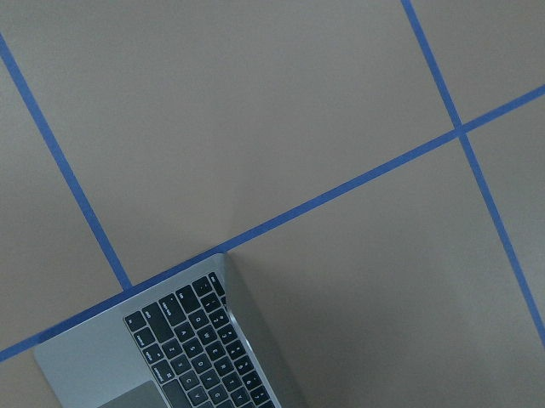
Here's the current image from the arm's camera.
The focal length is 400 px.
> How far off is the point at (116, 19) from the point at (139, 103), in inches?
Estimated: 3.4 inches.
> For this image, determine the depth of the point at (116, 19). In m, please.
0.396 metres from the camera.
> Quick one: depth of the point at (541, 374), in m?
0.471 metres from the camera.
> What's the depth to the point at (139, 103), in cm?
Roughly 40.2 centimetres.
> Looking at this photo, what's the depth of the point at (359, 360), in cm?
The point at (359, 360) sits about 44.4 centimetres away.
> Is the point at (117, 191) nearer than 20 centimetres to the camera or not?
no
